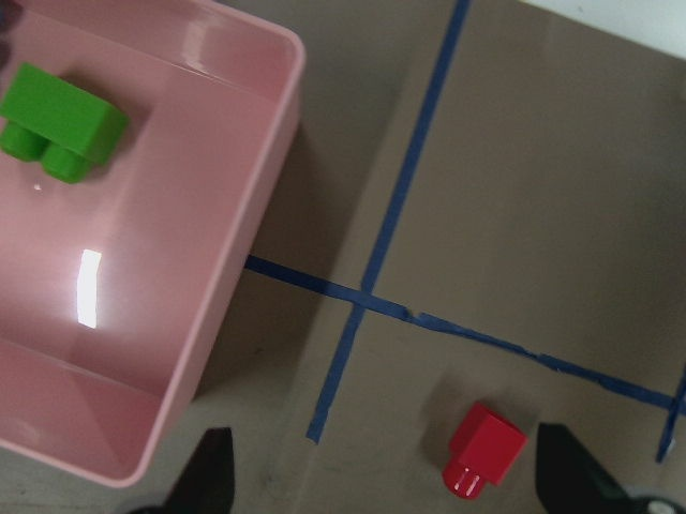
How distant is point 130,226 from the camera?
344 millimetres

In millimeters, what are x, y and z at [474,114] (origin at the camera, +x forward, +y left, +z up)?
(349, -90, 100)

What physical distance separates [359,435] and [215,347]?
11.7cm

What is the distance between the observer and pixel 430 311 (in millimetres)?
348

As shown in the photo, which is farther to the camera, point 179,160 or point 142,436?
point 179,160

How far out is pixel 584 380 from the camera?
13.74 inches

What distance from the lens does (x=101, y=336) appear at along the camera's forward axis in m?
0.344

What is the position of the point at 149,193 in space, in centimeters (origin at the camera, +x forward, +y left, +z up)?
(34.5, 13.5, 4.4)

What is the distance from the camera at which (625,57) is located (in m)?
0.350

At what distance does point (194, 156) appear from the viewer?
1.131 feet

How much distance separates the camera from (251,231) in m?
0.316

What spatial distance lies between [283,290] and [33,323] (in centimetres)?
17.4

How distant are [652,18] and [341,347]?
1.052 feet

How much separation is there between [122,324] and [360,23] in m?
0.267

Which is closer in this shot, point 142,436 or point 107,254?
point 142,436

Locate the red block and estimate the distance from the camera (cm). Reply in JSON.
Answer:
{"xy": [485, 450], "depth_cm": 31.8}

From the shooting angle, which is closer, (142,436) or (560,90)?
(142,436)

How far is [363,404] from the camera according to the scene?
13.69 inches
